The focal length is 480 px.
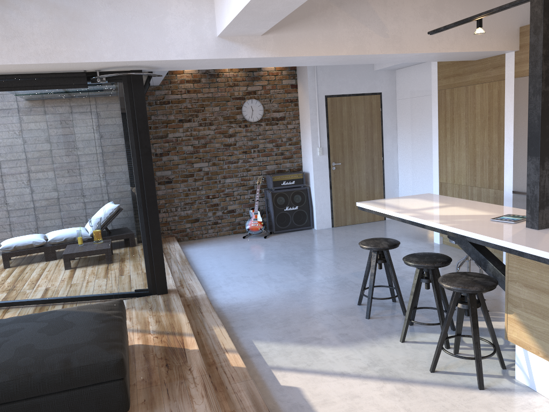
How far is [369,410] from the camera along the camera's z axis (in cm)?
278

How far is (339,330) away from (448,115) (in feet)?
10.9

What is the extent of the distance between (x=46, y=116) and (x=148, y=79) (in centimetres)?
96

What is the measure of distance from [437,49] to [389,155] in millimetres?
3612

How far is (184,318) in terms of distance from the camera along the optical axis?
152 inches

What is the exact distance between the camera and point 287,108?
25.6ft

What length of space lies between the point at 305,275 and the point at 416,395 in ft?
8.50

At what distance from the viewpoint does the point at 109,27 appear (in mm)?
3572

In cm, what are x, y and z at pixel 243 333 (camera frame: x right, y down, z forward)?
(-26, 100, 398)

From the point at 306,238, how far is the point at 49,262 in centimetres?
376

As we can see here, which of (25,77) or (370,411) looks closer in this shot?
(370,411)

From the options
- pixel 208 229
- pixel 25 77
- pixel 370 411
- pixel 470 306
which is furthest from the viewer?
pixel 208 229

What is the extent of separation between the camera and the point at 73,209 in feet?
14.4

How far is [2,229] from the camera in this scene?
4405mm

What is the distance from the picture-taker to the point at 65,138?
168 inches

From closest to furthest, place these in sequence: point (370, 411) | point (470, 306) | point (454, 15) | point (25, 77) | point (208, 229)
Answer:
point (370, 411), point (470, 306), point (25, 77), point (454, 15), point (208, 229)

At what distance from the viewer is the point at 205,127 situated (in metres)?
7.44

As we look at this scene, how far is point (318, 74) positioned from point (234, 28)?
404 cm

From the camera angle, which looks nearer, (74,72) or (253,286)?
(74,72)

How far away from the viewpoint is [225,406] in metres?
2.75

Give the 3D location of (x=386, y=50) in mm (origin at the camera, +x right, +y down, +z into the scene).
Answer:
(1007, -1469, 4282)

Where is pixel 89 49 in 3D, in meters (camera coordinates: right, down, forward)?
(-1.38, -1.23, 3.55)
